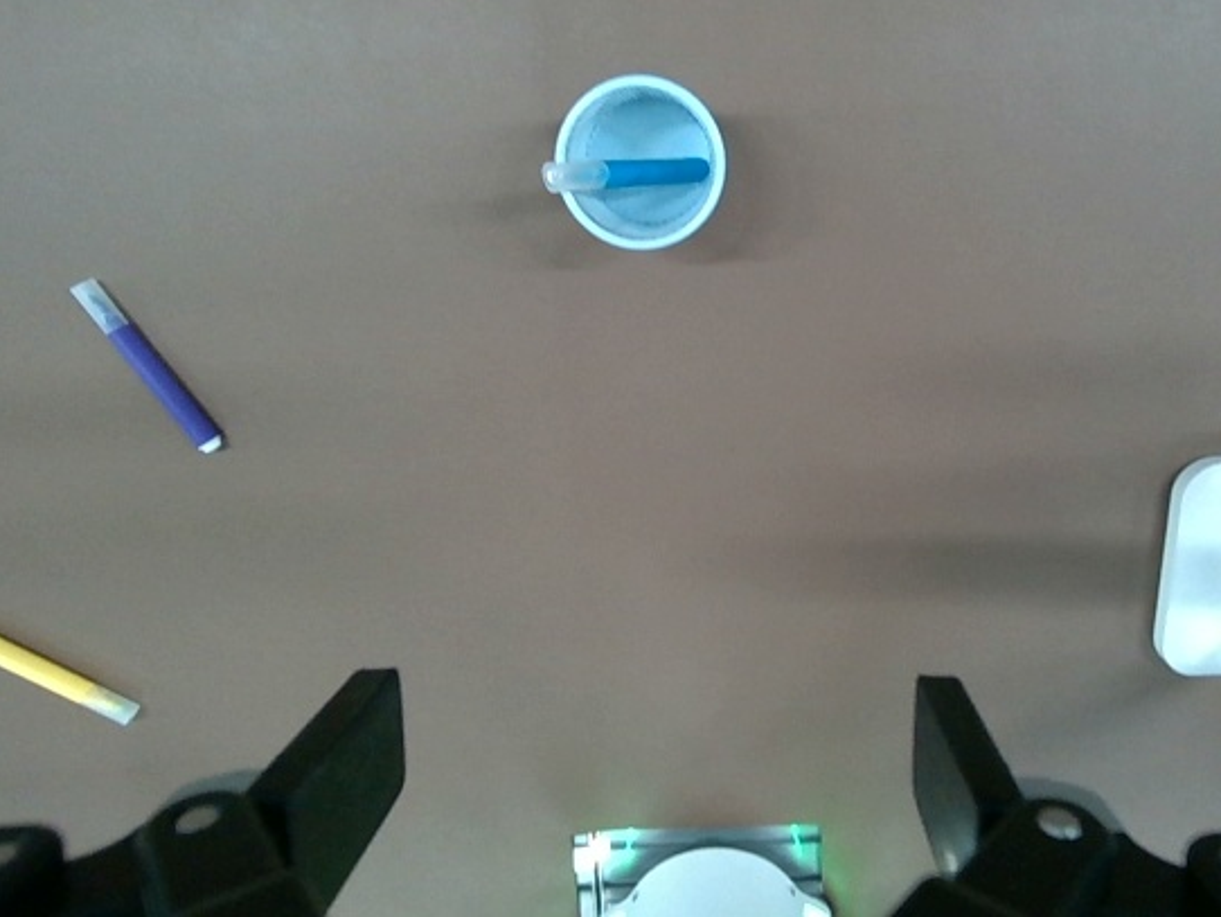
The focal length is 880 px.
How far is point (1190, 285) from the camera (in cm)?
58.5
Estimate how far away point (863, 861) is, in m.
0.699
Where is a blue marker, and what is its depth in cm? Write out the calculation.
Pixel: (100, 307)
Edge pixels: (81, 282), (217, 447)
Apparent size = sqrt((217 - 81)^2 + (447 - 282)^2) = 214 px
Actual size: about 13.5 cm
Distance = focal length * actual size / apparent size = 880 * 13.5 / 214 = 55.5 cm
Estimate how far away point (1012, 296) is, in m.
0.584
